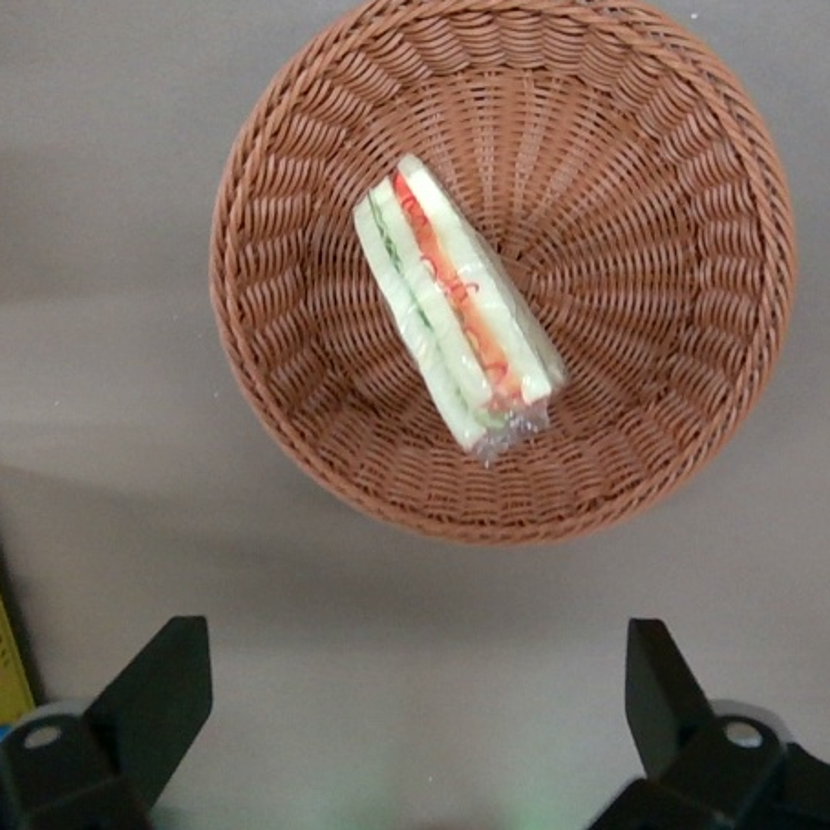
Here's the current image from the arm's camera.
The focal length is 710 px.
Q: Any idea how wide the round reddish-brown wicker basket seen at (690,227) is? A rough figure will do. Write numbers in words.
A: twenty-nine centimetres
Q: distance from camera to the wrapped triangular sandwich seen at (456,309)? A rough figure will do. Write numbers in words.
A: thirty-two centimetres
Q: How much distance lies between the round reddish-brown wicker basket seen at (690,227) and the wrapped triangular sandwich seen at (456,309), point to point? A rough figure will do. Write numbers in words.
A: fifteen centimetres
